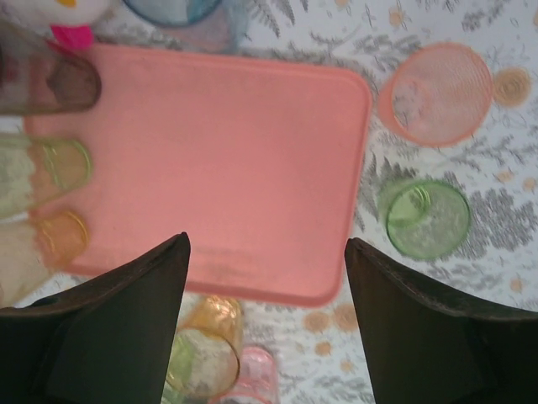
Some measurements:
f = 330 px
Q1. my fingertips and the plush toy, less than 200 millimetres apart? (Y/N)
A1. N

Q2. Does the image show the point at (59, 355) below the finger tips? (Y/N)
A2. Y.

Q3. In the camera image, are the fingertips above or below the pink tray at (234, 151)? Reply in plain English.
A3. The fingertips appear below the pink tray at (234, 151) in the camera image.

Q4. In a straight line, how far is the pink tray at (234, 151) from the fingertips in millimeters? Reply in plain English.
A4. The pink tray is located 234 millimetres from the end effector's fingertips.

